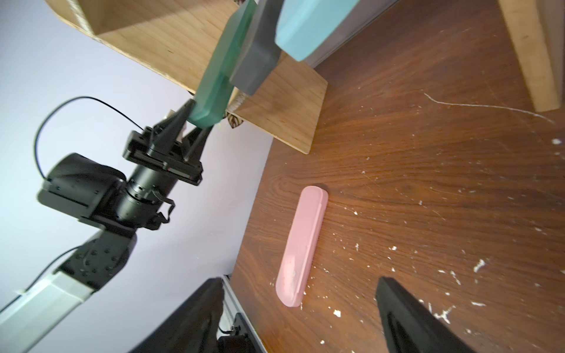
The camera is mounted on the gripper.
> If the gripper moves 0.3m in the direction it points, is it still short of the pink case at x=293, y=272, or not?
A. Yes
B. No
B
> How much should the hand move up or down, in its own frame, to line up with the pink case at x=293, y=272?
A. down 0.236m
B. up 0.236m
A
